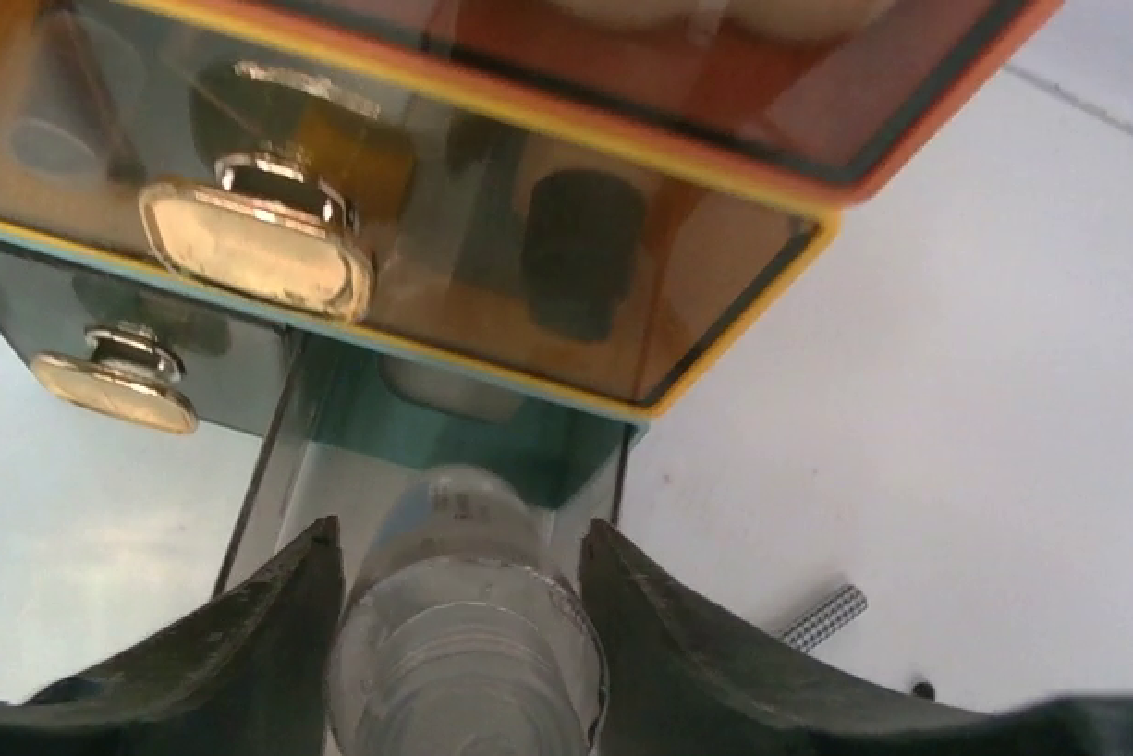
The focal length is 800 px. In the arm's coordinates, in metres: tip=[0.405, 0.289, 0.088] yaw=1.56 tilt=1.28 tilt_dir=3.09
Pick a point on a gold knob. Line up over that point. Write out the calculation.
Gold knob: pixel (119, 383)
Going straight down, the gripper lands at: (462, 534)
Error right in the image ≈ -0.076 m
Error up in the image ≈ 0.042 m
Image right, in the arm's axes = (cos(yaw), sin(yaw)) = (cos(1.56), sin(1.56)) = (0.011, 1.000)
Image up, in the arm's axes = (-sin(yaw), cos(yaw)) = (-1.000, 0.011)
Move = error right × image right + error up × image up = -0.076 × (0.011, 1.000) + 0.042 × (-1.000, 0.011) = (-0.043, -0.076) m
Target = tip + move = (0.405, 0.289) + (-0.043, -0.076) = (0.362, 0.213) m
Length of the move = √((-0.043)² + (-0.076)²) = 0.087 m
Lined up before the move (within 0.02 m)? 0.087 ≥ 0.02, so no
